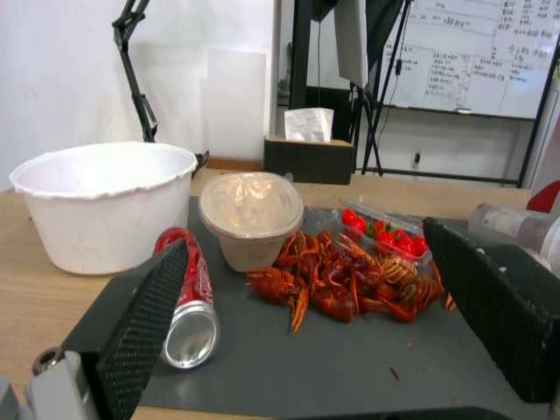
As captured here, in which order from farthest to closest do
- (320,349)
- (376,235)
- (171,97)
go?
(171,97) → (376,235) → (320,349)

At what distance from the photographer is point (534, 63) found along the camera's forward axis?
2.36 metres

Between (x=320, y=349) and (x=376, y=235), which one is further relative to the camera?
(x=376, y=235)

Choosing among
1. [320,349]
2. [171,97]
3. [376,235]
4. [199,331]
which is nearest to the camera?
[199,331]

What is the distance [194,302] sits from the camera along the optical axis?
24.8cm

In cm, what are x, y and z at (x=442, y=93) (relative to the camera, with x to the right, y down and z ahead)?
(140.6, -76.5, 241.9)

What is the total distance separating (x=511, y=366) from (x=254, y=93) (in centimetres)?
71.9

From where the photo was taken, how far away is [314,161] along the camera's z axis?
0.72 m

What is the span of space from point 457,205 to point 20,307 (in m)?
0.82

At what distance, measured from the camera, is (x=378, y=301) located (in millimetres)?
324

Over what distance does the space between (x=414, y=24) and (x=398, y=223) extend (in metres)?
2.24

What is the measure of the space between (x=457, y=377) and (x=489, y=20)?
282.5 cm

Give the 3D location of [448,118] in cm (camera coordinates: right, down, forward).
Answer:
(162.0, -66.9, 268.3)

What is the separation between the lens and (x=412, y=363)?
0.939ft

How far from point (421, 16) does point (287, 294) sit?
2.56 metres

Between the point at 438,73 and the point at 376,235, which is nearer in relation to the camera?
the point at 376,235

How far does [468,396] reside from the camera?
10.13 inches

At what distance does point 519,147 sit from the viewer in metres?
2.79

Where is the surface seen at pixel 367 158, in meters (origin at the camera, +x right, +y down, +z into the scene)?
(0.719, -0.324, 2.293)

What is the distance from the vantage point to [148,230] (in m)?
0.37

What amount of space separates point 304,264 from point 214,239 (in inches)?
6.45

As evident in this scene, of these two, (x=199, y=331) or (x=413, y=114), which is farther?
(x=413, y=114)

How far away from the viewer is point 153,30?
0.75 m
